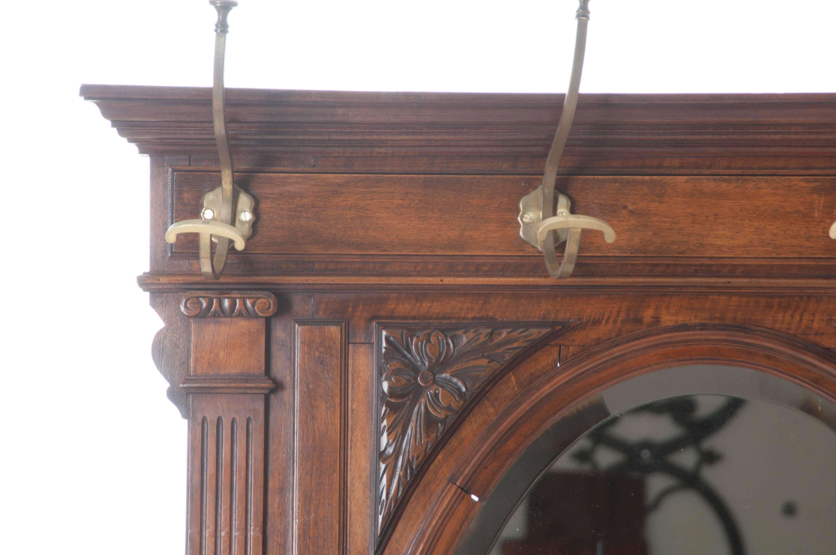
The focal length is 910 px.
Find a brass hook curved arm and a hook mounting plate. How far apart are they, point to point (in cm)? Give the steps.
Brass hook curved arm: at (205, 231), depth ~ 77.9 cm
Hook mounting plate: at (535, 217), depth ~ 84.3 cm
Difference across the image ~ 29.1 cm
Depth difference = 84.3 - 77.9 = 6.4 cm
Distance = sqrt(difference across the image**2 + depth difference**2) = sqrt(29.1**2 + 6.4**2) = 29.8 cm
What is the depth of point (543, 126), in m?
0.82
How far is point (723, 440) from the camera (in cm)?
88.0
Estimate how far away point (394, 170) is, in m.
0.85
